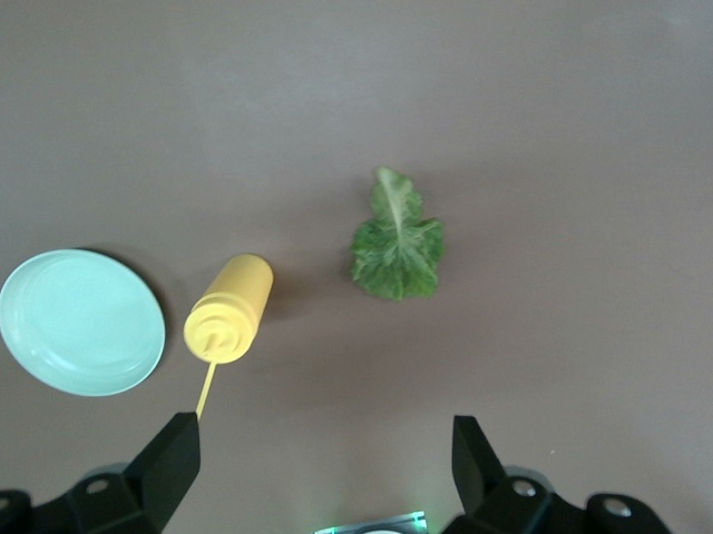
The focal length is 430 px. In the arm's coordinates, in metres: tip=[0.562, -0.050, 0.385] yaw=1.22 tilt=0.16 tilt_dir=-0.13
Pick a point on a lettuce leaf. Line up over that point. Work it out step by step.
Lettuce leaf: at (397, 247)
Going straight down, the gripper lands at: (336, 233)
Offset right in the picture: about 0.074 m
Offset up in the picture: about -0.014 m
Picture right, in the arm's axes = (cos(yaw), sin(yaw)) = (cos(1.22), sin(1.22)) = (0.344, 0.939)
Picture up, in the arm's axes = (-sin(yaw), cos(yaw)) = (-0.939, 0.344)
Move = offset right * picture right + offset up * picture up = 0.074 * (0.344, 0.939) + (-0.014) * (-0.939, 0.344) = (0.039, 0.065) m
Target = tip + move = (0.562, -0.050) + (0.039, 0.065) = (0.601, 0.015) m
Length of the move = sqrt(0.039^2 + 0.065^2) = 0.076 m
Lined up to begin with (within 0.02 m)? 0.076 >= 0.02, so no
